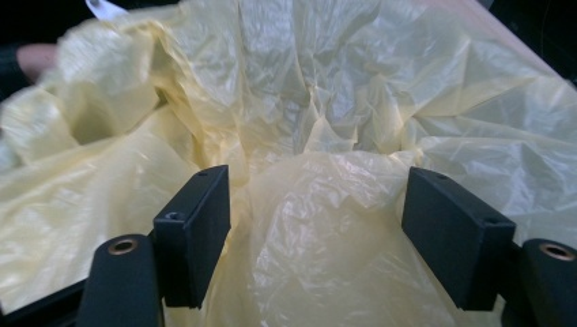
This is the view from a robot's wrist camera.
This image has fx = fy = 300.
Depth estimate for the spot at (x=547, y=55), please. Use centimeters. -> 128.7
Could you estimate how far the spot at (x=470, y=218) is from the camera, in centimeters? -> 7.1
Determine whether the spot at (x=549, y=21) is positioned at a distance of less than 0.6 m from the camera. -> no
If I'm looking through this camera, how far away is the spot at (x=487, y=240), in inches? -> 2.7
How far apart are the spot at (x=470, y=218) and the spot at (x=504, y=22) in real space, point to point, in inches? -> 66.6
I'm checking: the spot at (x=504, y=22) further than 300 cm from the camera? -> no
